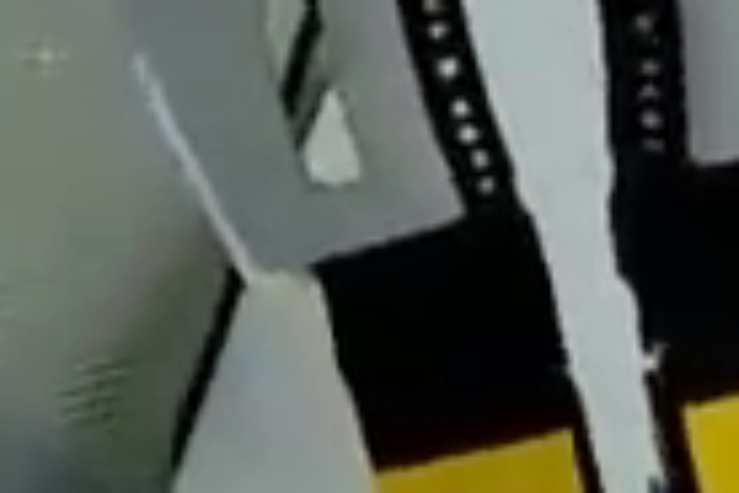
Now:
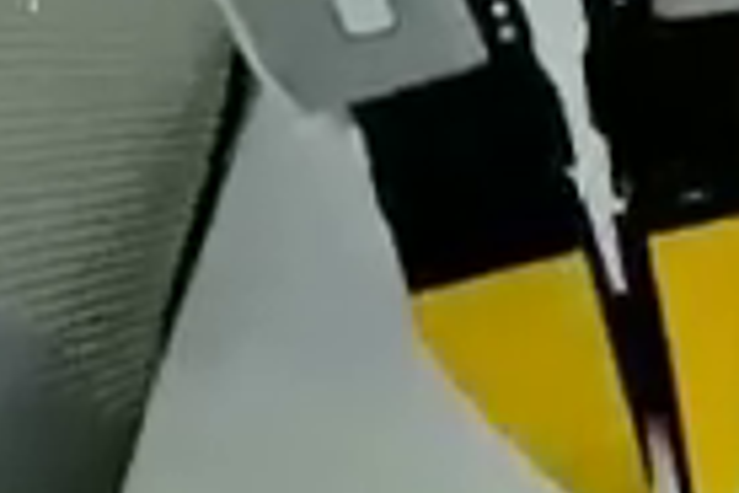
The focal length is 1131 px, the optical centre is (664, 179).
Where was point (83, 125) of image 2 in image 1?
[101, 218]
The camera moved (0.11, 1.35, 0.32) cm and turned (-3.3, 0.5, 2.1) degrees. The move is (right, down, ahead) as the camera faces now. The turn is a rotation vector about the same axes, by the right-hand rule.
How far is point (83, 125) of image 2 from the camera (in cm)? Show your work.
In image 1: (101, 218)
Lens distortion: too large to triangulate
Estimated depth ~ 25.3 cm
